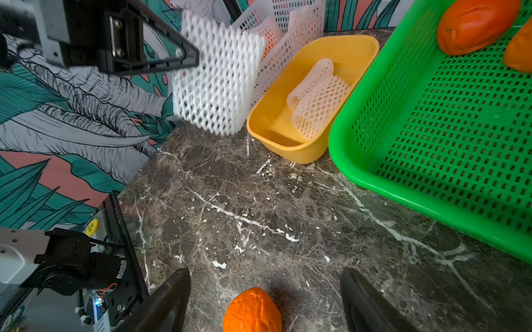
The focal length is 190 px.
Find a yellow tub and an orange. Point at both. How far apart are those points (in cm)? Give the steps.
Yellow tub: at (352, 51), depth ≈ 35.6 cm
Orange: at (252, 314), depth ≈ 20.6 cm
Gap in the image plane ≈ 40.5 cm
Depth gap = 35.6 − 20.6 = 15.0 cm
Total distance = √(gap in the image plane² + depth gap²) = √(40.5² + 15.0²) = 43.2 cm
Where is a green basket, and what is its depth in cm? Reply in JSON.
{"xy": [431, 137], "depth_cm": 25.8}
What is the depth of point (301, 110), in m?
0.31
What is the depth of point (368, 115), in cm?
24.6
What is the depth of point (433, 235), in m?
0.21
